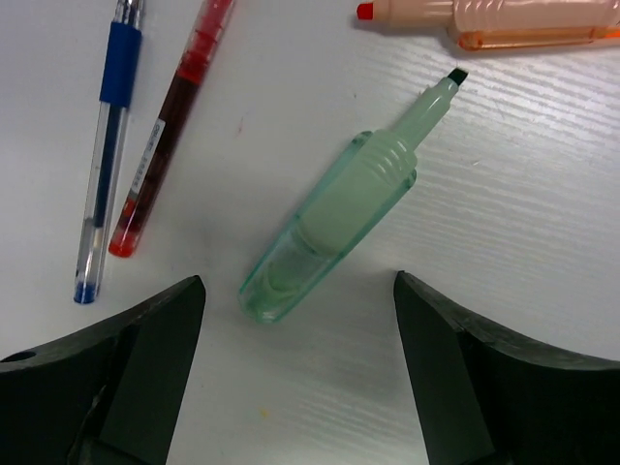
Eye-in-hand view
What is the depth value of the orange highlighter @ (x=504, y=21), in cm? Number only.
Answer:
11.9
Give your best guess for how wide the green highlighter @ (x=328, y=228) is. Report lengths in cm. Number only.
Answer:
2.6
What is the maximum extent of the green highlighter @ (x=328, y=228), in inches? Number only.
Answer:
4.7
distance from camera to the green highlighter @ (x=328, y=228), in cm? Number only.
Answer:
13.8
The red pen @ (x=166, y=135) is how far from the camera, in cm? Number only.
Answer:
14.4
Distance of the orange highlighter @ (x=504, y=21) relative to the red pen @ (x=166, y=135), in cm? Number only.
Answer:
12.2
